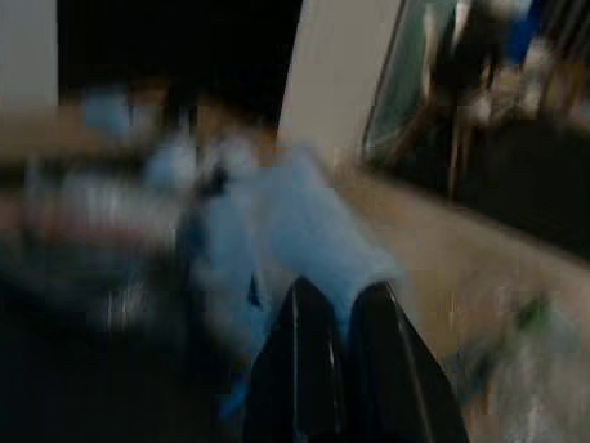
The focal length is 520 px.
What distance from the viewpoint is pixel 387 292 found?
0.090 metres

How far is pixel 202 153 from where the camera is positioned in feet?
1.838

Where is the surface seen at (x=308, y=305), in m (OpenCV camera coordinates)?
(0.002, 0.014, 0.087)

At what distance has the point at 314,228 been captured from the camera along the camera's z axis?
0.109 m

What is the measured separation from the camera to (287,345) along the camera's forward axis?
79 millimetres

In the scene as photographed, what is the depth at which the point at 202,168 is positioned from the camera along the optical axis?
52.7 centimetres

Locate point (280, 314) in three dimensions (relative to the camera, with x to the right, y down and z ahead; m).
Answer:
(-0.002, 0.015, 0.088)

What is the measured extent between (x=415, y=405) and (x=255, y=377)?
0.077 ft

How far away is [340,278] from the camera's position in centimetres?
9.3

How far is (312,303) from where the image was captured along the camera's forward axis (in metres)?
0.088

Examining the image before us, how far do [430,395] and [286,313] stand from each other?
25 millimetres

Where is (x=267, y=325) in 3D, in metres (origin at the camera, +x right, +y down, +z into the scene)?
(-0.005, 0.019, 0.096)

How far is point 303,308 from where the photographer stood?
8.6 cm

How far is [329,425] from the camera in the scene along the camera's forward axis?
0.224 feet
